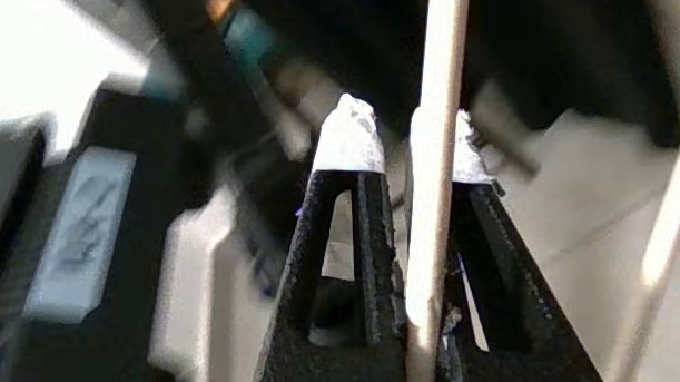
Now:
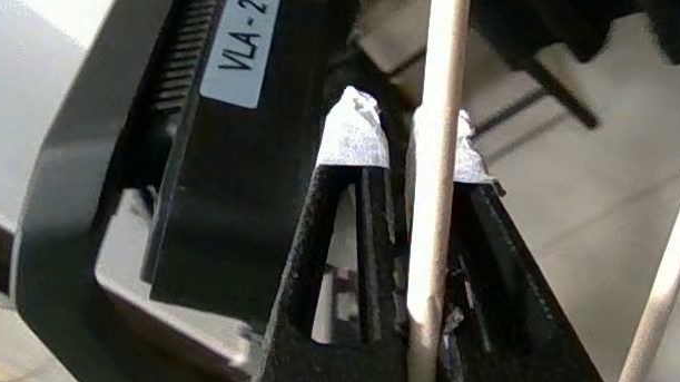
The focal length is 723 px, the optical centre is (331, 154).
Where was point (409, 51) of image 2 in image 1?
hidden
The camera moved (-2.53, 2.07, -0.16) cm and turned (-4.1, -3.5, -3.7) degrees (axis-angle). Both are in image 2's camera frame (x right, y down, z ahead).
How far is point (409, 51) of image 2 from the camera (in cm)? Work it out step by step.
In image 1: hidden, so can't triangulate
Estimated depth ≈ 177.6 cm
